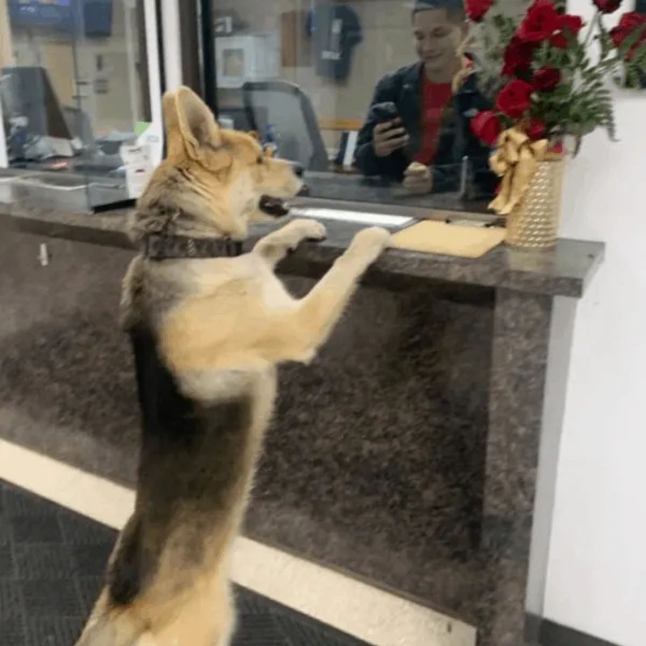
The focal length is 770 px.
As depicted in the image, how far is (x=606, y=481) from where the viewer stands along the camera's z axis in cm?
178

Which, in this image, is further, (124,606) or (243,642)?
(243,642)

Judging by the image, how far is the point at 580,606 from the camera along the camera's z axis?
1.90 meters

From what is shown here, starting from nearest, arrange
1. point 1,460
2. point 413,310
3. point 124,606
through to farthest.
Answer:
point 124,606 < point 413,310 < point 1,460

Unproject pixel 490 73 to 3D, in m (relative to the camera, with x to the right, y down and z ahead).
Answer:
(0.36, -0.54, 1.67)

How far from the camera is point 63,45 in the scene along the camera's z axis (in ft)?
8.41

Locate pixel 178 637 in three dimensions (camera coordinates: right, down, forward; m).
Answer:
(-0.29, 0.64, 1.56)

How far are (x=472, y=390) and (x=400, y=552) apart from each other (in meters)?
0.52

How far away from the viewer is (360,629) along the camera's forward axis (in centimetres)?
203

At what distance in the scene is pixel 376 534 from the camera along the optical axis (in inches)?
81.5

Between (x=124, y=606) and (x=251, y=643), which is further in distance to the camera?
(x=251, y=643)

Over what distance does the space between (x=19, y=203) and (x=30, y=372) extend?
0.75 m

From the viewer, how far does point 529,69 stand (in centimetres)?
147

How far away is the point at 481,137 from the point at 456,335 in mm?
469

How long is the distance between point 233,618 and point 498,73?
4.33ft

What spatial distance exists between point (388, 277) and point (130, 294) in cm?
60

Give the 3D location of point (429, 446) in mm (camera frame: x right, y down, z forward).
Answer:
(266, 309, 1923)

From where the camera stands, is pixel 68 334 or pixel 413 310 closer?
pixel 413 310

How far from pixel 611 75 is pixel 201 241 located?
2.91 feet

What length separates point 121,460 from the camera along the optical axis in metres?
2.59

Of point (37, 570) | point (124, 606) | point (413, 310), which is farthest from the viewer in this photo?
point (37, 570)

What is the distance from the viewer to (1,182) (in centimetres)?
273

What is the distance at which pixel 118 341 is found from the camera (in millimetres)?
2445
